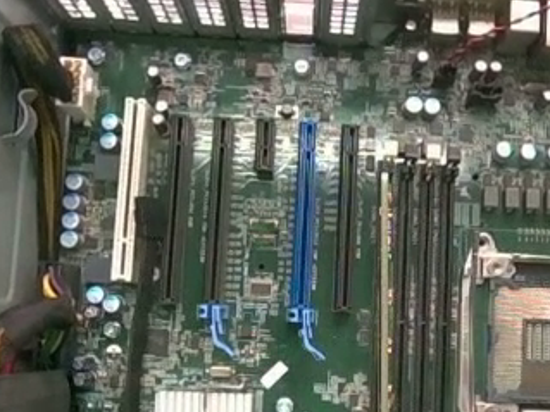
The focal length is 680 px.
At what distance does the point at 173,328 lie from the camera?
32.4 centimetres

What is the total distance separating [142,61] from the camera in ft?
1.141

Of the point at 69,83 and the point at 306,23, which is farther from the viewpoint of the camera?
the point at 306,23

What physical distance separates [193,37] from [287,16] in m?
0.053

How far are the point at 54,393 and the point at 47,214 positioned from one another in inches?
3.42

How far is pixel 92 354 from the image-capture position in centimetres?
32.5

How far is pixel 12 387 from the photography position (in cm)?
24.6

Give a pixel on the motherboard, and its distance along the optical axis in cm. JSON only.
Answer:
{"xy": [252, 354], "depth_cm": 32.0}

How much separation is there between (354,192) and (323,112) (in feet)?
0.142

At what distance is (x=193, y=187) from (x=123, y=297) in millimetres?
62

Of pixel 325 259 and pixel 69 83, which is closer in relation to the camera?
pixel 69 83

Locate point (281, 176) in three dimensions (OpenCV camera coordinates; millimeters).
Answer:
(4, -14, 334)

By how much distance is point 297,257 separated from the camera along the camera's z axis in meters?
0.319

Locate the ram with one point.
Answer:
(388,354)

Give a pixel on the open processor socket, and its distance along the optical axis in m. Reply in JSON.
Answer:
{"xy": [538, 343], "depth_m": 0.312}

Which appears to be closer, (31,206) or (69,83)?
(69,83)

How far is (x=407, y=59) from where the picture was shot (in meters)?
0.342

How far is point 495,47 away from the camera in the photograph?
1.096 feet

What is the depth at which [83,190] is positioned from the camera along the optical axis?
334 mm

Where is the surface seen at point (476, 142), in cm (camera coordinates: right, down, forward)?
(10.1, -3.2, 33.3)
